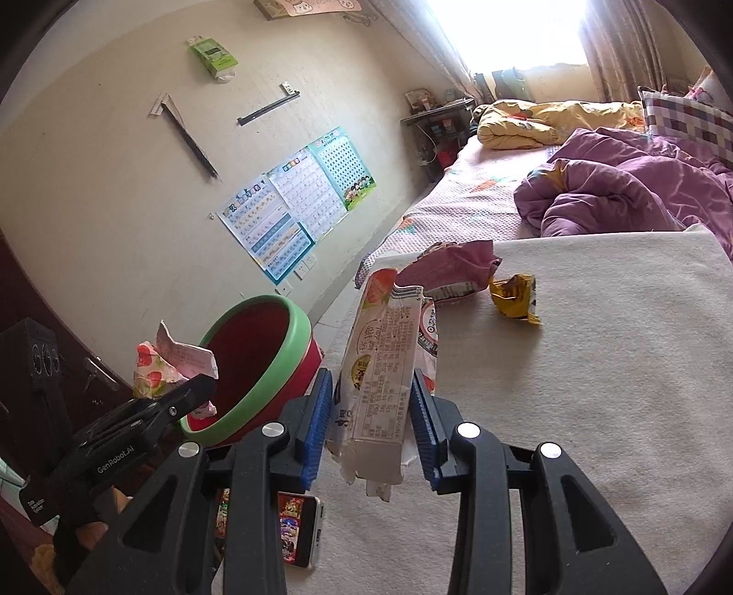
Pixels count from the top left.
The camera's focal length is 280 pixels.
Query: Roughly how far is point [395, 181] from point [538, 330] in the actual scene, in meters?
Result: ~2.393 m
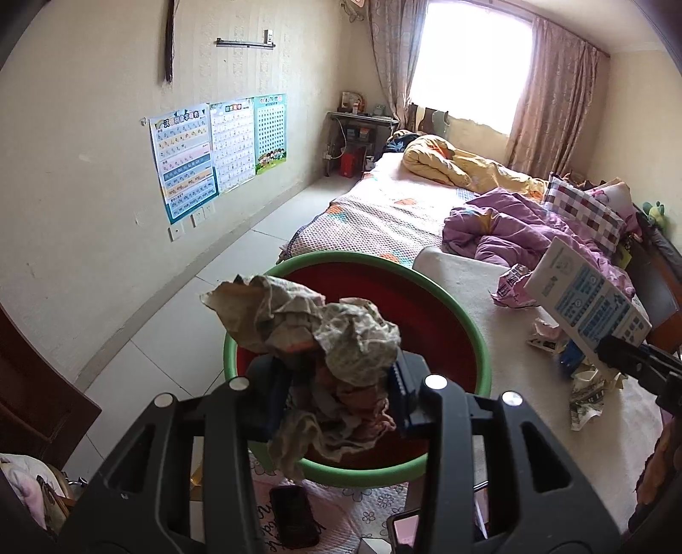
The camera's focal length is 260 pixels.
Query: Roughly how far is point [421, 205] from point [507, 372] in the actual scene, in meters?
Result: ~1.209 m
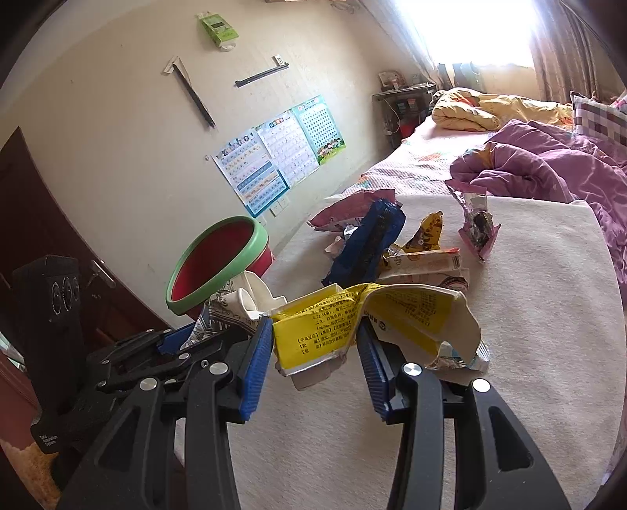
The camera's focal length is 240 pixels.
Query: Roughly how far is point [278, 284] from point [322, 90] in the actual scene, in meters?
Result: ~2.179 m
